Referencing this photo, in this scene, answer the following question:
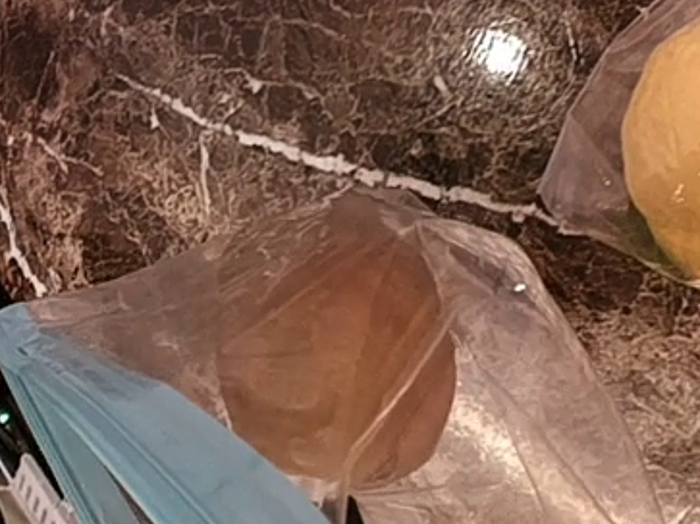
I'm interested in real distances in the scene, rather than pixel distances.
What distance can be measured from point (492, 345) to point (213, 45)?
0.20m

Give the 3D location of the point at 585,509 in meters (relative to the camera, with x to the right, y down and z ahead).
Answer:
(0.083, 0.089, 0.214)

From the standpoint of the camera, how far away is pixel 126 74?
13.62 inches

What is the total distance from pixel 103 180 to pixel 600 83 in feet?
0.89

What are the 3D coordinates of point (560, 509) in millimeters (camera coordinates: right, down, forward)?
(75, 90, 219)

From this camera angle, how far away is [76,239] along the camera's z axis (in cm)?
37.2

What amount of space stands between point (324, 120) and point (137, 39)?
0.468ft

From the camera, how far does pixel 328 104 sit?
0.27m

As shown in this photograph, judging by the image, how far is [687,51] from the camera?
134mm

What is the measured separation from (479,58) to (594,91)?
0.05m

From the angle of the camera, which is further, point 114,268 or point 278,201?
point 114,268

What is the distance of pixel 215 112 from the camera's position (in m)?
0.31

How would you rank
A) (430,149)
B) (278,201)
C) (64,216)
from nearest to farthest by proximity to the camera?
1. (430,149)
2. (278,201)
3. (64,216)

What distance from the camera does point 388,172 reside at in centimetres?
25.7

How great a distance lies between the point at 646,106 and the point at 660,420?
4.38 inches

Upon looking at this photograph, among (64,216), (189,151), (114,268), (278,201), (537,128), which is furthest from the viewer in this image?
(64,216)

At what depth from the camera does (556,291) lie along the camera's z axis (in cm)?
22.2

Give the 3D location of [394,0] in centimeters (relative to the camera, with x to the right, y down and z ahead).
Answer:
(1.9, -10.5, 25.2)

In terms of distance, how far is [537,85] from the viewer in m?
0.22

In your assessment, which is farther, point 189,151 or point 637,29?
point 189,151

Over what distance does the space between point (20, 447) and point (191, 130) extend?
0.893 ft

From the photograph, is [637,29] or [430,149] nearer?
[637,29]

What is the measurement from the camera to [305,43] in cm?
27.8
